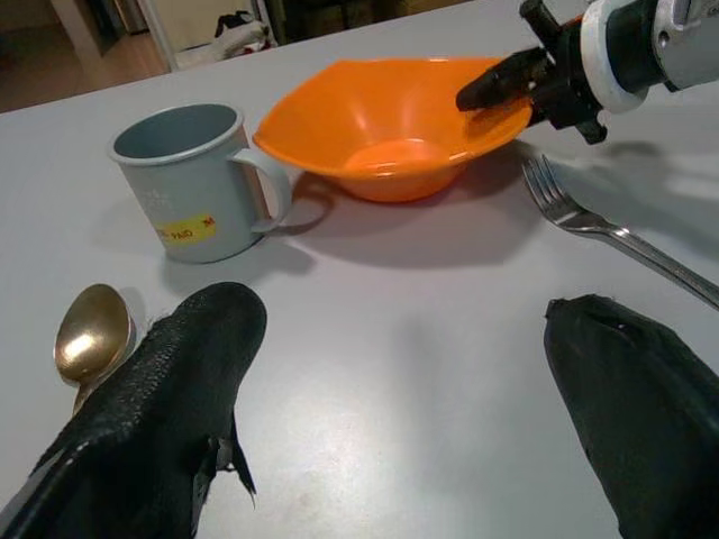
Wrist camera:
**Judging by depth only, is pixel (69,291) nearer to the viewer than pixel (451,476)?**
no

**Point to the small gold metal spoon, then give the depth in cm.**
(92,330), 24.0 cm

